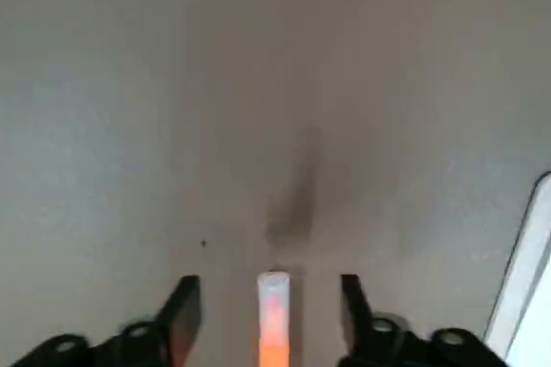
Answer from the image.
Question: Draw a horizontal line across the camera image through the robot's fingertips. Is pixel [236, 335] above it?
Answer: no

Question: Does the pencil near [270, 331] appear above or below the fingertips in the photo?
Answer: below

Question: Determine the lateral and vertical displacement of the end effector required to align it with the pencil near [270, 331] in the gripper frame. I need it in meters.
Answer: 0.003 m left and 0.036 m down

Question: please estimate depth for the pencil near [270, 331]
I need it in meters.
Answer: 0.185 m

